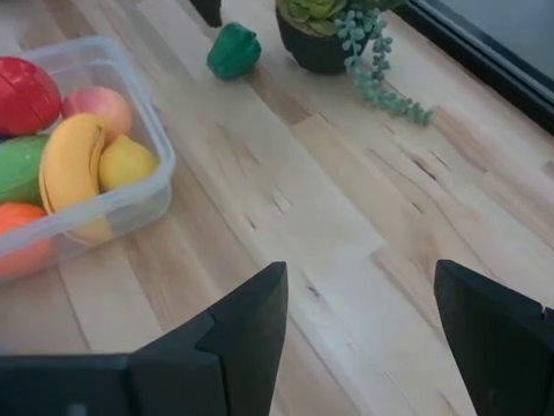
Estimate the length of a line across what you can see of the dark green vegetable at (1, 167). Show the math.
Actual size ~ 4.1 cm
Endpoints: (0, 144), (3, 202)
Size in pixels = sqrt((3 - 0)**2 + (202 - 144)**2) = 58 px
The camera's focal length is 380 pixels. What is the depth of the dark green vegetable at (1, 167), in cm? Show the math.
Distance = focal length * actual size / size in pixels = 380 * 4.1 / 58 = 26.9 cm
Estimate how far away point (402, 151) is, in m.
0.36
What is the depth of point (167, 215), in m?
0.30
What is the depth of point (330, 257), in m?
0.30
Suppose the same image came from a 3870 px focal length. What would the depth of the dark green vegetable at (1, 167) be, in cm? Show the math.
Distance = focal length * actual size / size in pixels = 3870 * 4.1 / 58 = 273.6 cm
